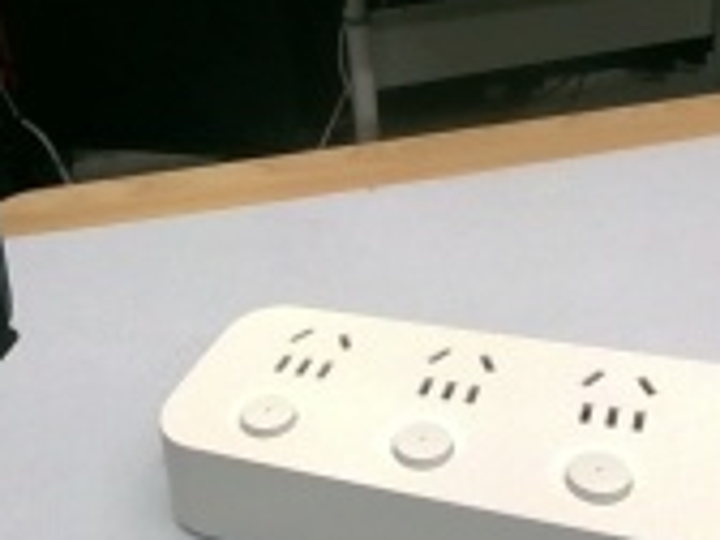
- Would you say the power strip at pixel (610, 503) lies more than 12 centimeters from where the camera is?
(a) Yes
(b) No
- a
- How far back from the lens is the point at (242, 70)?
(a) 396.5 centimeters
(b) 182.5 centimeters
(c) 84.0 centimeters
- b
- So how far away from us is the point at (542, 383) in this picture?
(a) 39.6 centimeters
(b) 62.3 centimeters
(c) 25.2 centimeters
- c
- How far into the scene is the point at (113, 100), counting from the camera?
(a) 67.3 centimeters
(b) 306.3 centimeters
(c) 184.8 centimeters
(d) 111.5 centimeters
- c
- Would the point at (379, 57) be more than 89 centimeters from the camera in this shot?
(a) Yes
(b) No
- a
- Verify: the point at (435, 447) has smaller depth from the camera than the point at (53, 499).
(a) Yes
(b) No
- a
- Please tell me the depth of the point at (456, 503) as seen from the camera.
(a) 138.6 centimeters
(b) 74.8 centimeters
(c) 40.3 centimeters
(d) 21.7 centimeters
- d
